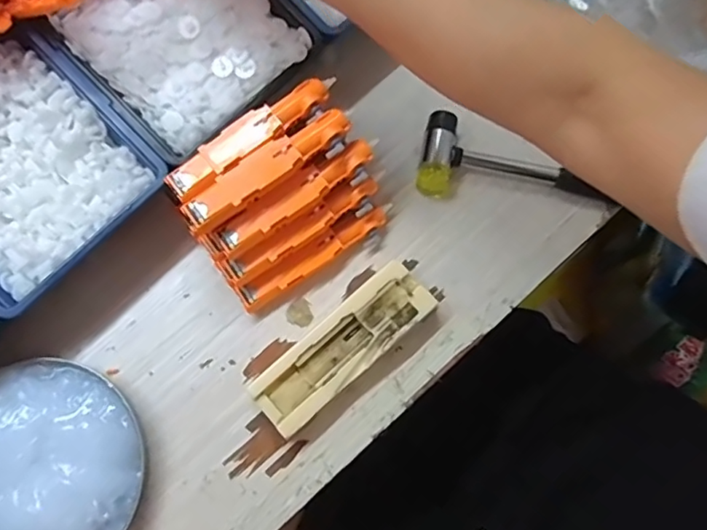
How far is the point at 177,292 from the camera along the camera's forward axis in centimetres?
41.1

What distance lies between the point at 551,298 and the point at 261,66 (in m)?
0.810

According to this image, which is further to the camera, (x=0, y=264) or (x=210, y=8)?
(x=210, y=8)

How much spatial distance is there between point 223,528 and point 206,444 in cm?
5.6

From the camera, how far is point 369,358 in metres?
0.383

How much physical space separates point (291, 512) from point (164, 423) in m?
0.107

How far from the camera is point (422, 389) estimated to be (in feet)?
1.319

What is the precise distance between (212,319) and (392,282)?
133mm

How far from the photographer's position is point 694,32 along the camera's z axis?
42.4 centimetres

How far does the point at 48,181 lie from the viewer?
0.378 m

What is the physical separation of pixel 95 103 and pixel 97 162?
0.040 metres

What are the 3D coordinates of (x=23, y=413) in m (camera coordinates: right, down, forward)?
(-0.218, 0.098, 0.361)

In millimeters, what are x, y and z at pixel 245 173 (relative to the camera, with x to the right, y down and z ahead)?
(-68, -58, 355)

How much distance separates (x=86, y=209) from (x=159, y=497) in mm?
203

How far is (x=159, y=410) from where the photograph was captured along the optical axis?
39.1cm

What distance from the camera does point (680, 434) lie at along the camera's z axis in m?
0.357

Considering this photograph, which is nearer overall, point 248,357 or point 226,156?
point 226,156

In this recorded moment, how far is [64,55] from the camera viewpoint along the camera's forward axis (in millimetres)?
378

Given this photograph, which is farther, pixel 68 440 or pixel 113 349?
pixel 113 349

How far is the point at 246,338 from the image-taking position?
15.93 inches

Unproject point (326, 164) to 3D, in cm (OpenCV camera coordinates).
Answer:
(-1.8, -6.7, 38.0)
